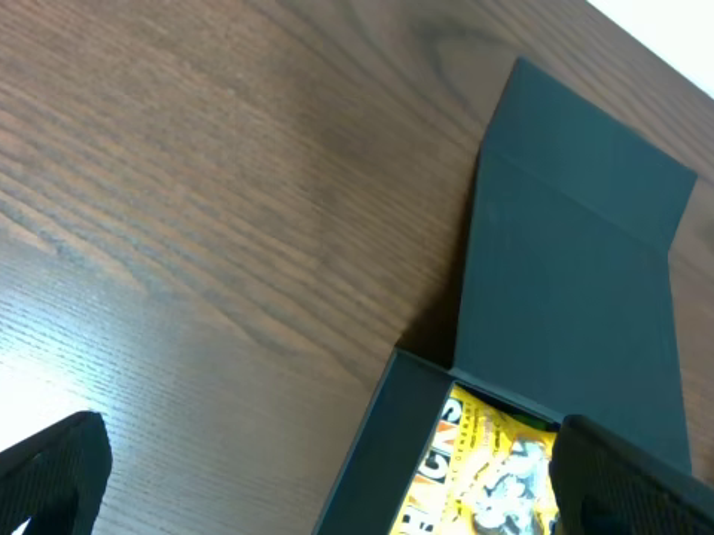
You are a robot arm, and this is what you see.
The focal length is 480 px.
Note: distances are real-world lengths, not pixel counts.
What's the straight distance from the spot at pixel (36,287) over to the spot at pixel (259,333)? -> 140 millimeters
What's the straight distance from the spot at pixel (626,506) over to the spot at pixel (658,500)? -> 8 millimeters
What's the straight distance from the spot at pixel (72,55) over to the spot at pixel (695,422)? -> 573 millimeters
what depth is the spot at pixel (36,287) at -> 280 millimeters
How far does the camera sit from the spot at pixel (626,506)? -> 75 millimeters
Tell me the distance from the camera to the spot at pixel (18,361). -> 278 millimeters
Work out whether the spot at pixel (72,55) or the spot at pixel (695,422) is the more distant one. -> the spot at pixel (695,422)
